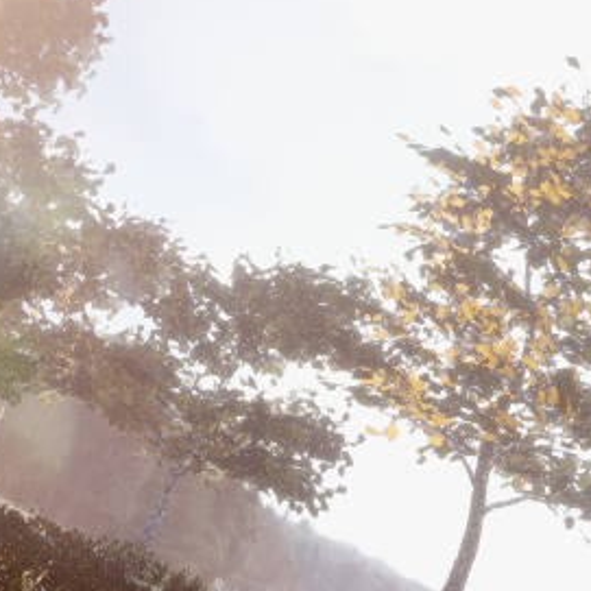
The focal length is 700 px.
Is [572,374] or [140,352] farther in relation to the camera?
[140,352]

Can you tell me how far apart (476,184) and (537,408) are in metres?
13.9

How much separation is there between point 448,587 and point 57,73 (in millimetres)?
34266

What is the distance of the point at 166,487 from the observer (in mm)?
40049

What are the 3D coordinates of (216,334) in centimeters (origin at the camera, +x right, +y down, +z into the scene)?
(-474, 200, 4013)

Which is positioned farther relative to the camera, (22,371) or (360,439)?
(360,439)

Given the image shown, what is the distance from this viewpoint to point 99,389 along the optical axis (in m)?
42.2

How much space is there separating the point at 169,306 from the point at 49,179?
9759mm

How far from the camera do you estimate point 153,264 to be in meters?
45.2

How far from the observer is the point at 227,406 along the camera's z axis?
1453 inches

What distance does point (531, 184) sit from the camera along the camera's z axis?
40.9m

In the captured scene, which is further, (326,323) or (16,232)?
(326,323)

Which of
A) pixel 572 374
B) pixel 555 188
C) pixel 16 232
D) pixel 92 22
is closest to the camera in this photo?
pixel 16 232

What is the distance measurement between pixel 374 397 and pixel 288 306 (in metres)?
6.87

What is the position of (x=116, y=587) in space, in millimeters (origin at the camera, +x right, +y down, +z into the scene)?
(-5382, 8370, 20938)

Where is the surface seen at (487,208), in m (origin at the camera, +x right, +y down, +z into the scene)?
(10.36, -5.24, 41.21)

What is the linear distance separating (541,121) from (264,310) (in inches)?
710

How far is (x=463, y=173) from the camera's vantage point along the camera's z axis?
4402 cm

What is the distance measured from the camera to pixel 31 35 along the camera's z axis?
3430 cm

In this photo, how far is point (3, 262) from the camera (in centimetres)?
2217

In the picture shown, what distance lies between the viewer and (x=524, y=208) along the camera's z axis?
1754 inches

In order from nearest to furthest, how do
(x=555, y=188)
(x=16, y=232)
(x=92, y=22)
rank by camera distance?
1. (x=16, y=232)
2. (x=92, y=22)
3. (x=555, y=188)

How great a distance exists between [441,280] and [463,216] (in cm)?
409
